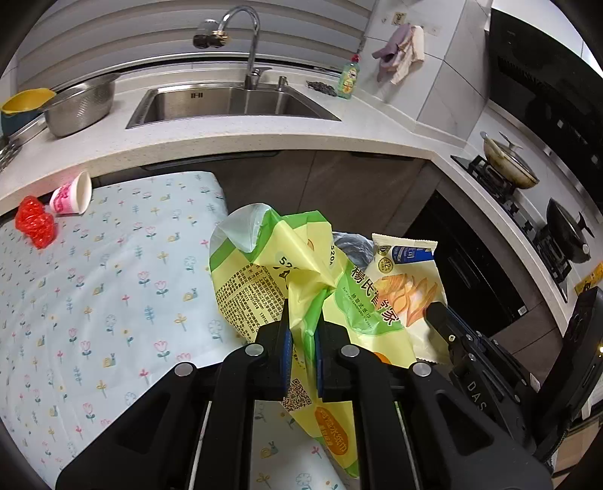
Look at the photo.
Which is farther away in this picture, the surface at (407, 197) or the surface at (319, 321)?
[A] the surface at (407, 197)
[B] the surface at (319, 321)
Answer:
A
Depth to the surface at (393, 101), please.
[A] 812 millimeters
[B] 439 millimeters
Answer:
A
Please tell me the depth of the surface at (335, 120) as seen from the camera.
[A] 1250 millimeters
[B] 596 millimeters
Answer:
B
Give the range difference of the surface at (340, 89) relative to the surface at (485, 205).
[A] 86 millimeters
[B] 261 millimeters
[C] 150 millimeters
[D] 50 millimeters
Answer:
B
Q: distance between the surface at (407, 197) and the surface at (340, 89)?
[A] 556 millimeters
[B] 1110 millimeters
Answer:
A
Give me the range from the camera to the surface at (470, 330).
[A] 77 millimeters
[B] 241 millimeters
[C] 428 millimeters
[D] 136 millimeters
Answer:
D
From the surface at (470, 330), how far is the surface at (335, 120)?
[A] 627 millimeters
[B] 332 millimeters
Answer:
A
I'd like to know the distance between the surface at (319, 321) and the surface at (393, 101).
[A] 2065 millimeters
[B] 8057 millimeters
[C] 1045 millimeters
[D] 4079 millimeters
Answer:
C
